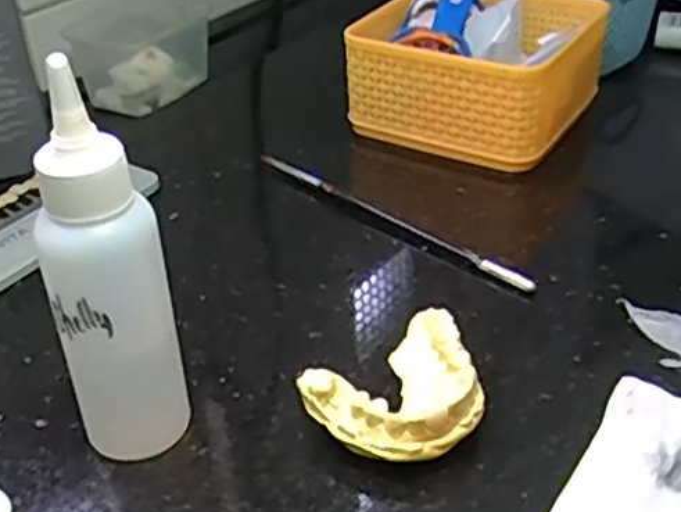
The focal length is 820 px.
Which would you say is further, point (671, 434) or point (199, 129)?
point (199, 129)

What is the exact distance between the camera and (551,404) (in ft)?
1.077

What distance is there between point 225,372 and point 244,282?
0.062 meters

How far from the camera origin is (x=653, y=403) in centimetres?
31.5

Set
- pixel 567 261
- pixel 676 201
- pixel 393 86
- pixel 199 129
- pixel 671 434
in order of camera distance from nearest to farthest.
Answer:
pixel 671 434 < pixel 567 261 < pixel 393 86 < pixel 676 201 < pixel 199 129

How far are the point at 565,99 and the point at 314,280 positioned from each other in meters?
0.199

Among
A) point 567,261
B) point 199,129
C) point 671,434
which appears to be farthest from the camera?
point 199,129

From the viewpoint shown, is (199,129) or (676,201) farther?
(199,129)

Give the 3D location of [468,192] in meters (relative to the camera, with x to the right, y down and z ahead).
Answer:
(0.070, -0.035, 0.453)

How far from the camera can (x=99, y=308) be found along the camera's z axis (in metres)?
0.270

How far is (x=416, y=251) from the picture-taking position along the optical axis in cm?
41.6

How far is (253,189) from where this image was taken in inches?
18.63

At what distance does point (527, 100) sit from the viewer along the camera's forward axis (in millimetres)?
448

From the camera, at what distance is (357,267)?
40.4cm

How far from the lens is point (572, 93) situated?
0.497 m

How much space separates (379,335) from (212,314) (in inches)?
3.08

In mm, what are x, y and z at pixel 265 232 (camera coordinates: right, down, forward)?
(-39, -12, 432)

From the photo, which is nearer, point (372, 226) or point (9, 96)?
point (372, 226)

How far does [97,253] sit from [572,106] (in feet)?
1.113

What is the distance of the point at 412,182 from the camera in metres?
0.491

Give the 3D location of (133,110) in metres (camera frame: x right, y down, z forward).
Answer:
(-0.150, -0.106, 0.597)

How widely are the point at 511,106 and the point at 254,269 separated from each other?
0.170 m

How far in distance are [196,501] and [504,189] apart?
0.845 ft
